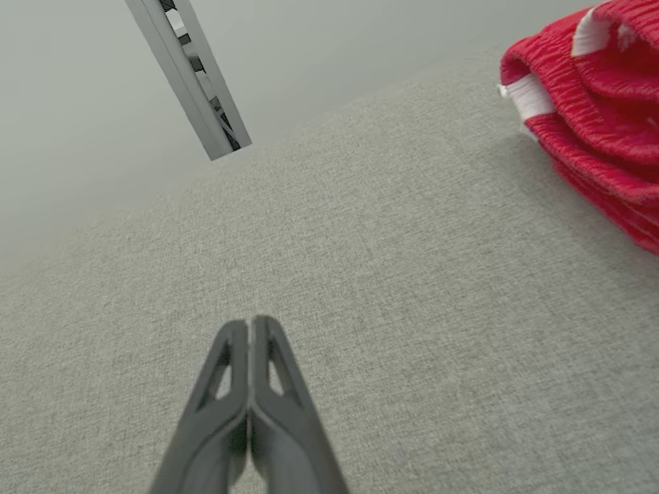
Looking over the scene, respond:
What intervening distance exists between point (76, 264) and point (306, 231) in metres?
0.178

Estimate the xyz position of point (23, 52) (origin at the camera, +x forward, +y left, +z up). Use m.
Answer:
(0.580, 0.380, 0.245)

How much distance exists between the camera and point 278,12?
0.626 m

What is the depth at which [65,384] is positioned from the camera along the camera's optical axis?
0.228m

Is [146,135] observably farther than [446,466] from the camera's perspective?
Yes

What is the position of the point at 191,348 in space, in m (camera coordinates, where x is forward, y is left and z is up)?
(0.223, 0.065, -0.048)

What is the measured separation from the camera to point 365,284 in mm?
226

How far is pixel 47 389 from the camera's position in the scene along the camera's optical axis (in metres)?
0.229

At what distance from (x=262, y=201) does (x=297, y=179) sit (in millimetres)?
28

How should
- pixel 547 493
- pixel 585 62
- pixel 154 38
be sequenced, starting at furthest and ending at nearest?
pixel 154 38 > pixel 585 62 > pixel 547 493

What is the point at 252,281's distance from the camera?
250mm

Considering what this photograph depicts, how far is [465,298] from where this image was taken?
0.205 meters

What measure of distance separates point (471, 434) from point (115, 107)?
629 mm

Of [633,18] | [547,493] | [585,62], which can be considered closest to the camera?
[547,493]

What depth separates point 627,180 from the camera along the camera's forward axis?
0.193m

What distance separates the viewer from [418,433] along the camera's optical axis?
0.547ft

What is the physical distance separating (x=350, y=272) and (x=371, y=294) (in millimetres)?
19

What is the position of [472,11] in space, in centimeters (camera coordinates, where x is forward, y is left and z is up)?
(65.9, -16.9, 28.4)

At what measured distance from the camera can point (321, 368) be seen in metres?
0.196

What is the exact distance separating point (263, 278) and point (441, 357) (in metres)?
0.099

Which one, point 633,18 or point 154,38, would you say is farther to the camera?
point 154,38

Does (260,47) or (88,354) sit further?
(260,47)

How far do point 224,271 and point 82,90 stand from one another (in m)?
0.494
